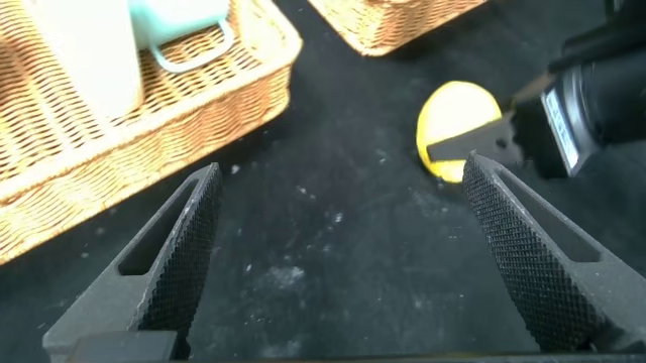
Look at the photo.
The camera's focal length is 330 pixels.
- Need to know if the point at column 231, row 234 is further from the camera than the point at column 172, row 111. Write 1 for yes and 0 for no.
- 1
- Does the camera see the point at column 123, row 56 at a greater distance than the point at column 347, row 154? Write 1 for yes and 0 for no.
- 0
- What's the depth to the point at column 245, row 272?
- Around 225 millimetres.
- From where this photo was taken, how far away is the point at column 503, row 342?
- Around 236 millimetres.
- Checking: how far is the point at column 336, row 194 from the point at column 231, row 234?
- Around 87 millimetres.
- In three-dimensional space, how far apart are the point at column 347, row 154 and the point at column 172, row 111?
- Around 145 millimetres.
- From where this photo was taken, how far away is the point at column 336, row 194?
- Around 265 millimetres.
